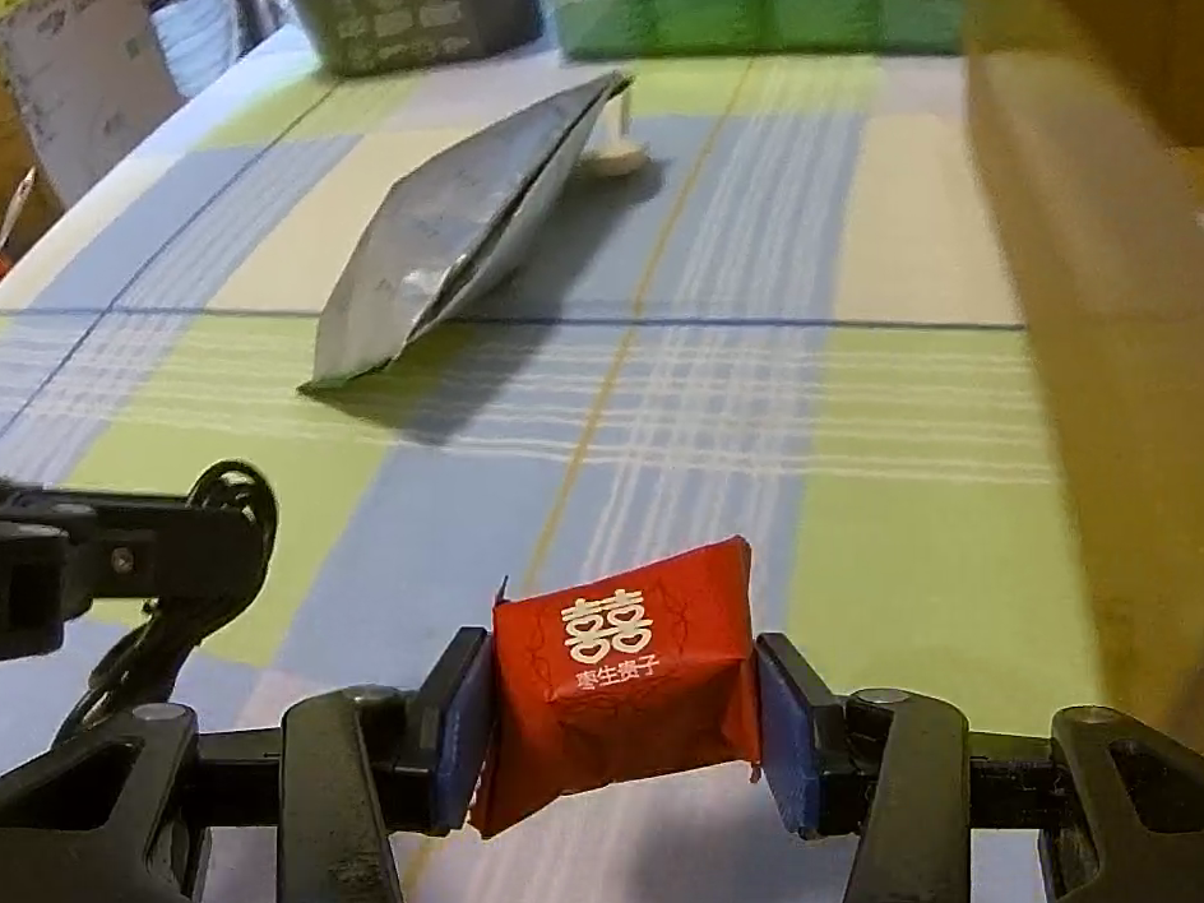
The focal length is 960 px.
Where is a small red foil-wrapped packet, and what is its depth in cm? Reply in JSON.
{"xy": [616, 685], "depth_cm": 12.8}
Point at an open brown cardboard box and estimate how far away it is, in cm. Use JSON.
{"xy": [1134, 308], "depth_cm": 18.1}
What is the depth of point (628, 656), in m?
0.131
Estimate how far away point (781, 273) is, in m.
0.372
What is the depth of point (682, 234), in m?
0.403
